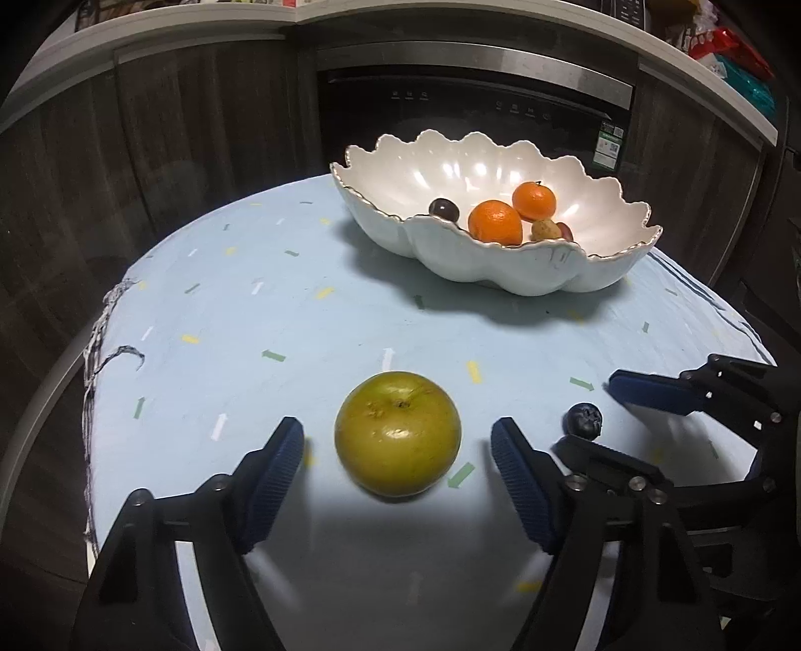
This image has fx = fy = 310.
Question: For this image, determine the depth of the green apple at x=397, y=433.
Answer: 94 millimeters

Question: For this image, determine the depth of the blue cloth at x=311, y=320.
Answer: 185 millimeters

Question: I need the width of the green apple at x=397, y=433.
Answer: 46 millimeters

